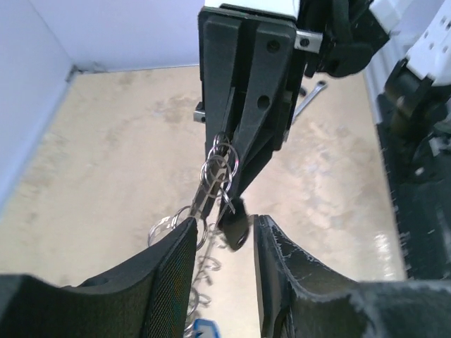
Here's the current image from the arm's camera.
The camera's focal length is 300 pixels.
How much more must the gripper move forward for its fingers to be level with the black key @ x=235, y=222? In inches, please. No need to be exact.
1

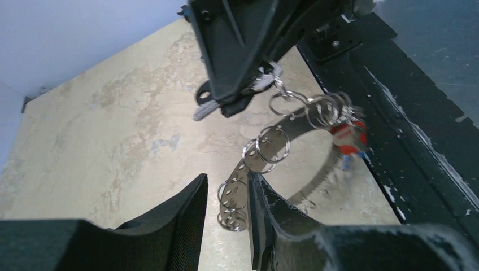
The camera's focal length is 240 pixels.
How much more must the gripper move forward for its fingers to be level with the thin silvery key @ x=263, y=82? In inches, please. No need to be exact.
1

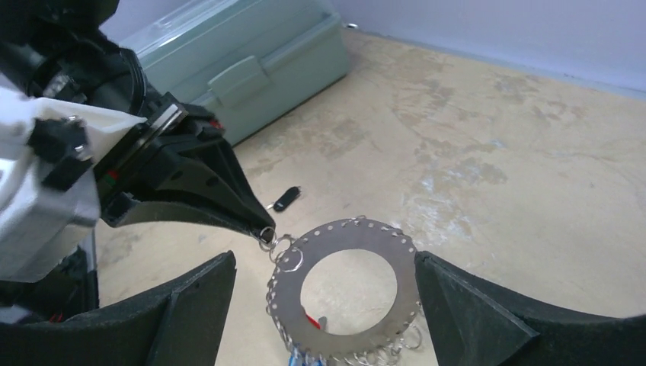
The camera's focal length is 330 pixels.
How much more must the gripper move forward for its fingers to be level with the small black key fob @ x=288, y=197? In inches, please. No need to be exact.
10

